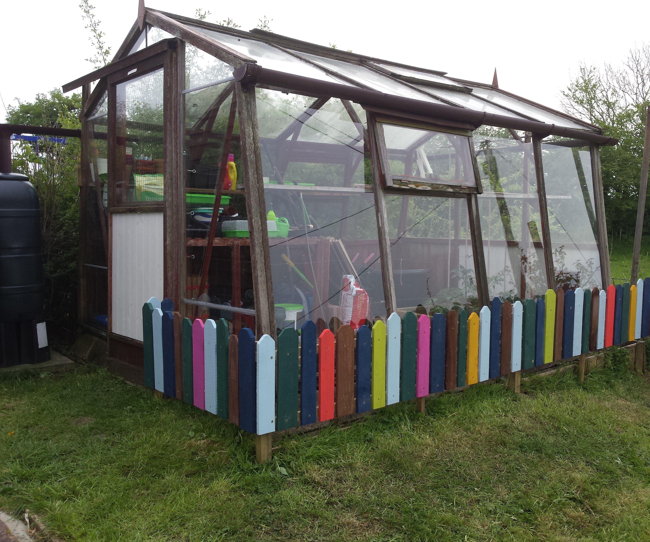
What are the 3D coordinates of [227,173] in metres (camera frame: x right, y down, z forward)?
(-0.75, -0.75, 4.37)

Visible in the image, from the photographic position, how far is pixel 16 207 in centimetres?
556

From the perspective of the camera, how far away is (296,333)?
352 cm

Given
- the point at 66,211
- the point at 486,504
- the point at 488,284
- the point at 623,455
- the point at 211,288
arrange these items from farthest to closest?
1. the point at 66,211
2. the point at 488,284
3. the point at 211,288
4. the point at 623,455
5. the point at 486,504

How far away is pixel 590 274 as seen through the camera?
651 centimetres

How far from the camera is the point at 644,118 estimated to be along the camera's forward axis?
71.3 feet

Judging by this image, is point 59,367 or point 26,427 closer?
point 26,427

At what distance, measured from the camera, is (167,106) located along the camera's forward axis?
4.85 meters

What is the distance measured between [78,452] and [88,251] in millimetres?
3307

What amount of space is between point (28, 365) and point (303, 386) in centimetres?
352

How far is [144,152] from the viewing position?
5.23m

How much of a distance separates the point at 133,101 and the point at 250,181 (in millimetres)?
2291

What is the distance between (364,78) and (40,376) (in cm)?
431

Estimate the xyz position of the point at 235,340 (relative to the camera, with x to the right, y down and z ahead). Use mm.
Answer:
(-549, 431, 3479)

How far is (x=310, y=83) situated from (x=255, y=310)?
5.62 ft

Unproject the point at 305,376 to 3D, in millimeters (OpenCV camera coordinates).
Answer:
(-126, 674, 3607)

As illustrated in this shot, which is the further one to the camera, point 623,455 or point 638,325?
point 638,325

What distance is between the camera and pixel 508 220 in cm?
584

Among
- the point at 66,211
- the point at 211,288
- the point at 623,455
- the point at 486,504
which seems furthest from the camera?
the point at 66,211

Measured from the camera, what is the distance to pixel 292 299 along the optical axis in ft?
14.3

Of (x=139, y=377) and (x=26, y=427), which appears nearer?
(x=26, y=427)

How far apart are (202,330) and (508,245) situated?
11.2 ft

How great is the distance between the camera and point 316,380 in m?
3.67
